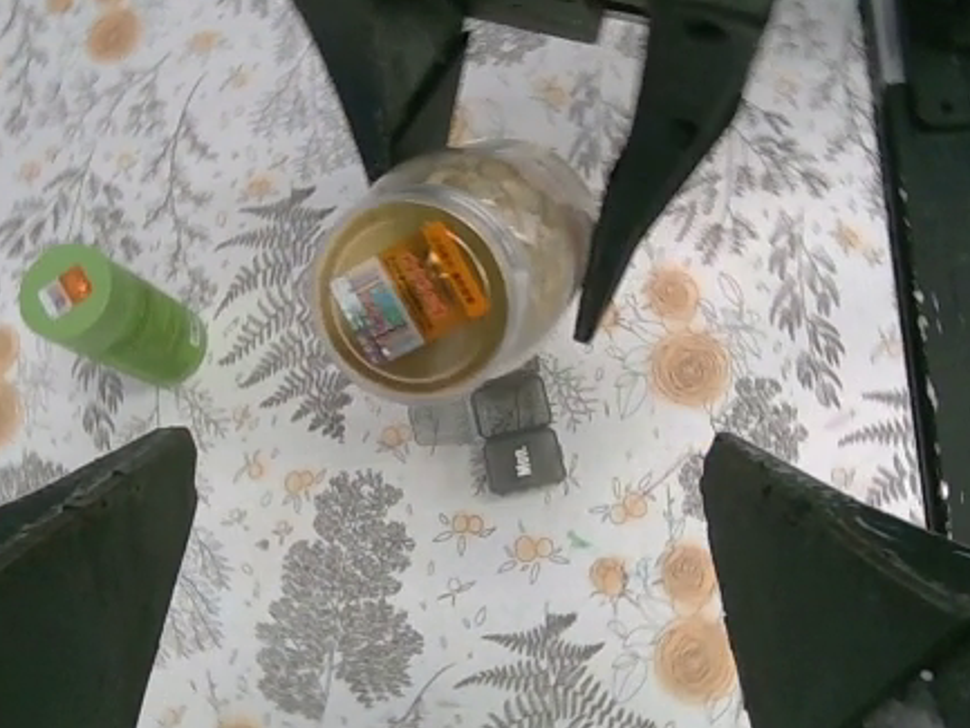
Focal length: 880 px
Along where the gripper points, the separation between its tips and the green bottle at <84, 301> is 20 cm.
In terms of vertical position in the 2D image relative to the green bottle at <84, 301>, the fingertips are further down.
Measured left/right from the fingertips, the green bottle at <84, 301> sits 18 cm to the left.
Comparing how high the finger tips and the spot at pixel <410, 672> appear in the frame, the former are higher.
